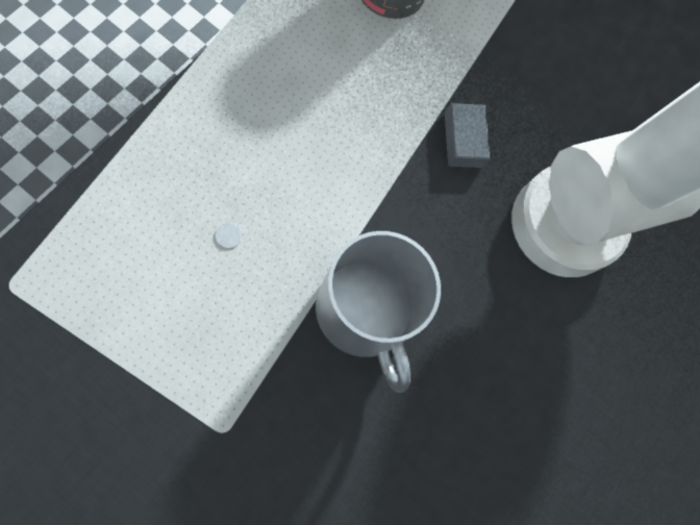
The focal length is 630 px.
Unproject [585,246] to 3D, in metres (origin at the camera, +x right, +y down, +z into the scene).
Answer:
(0.214, -0.015, 0.592)

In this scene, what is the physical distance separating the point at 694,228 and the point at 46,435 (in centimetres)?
63.5

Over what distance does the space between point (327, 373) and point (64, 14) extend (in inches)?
48.39

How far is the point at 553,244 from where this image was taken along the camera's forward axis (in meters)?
0.587

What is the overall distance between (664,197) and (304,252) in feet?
0.961

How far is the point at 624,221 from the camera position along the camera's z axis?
49.8 centimetres

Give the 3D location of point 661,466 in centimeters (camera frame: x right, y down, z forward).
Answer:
(27.8, 18.2, 58.4)

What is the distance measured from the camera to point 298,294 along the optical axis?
0.571 meters

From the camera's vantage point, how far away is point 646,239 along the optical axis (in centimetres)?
64.5

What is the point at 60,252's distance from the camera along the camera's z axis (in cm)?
54.5

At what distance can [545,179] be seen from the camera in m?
0.604

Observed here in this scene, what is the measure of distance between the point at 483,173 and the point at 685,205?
0.185 meters

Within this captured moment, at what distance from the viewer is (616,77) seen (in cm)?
69.2

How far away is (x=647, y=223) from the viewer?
513mm

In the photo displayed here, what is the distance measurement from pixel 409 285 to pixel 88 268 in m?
0.284

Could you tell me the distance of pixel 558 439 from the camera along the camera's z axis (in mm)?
575

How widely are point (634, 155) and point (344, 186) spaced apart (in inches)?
9.88

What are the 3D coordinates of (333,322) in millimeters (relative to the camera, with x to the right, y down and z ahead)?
(-13, 48, 507)
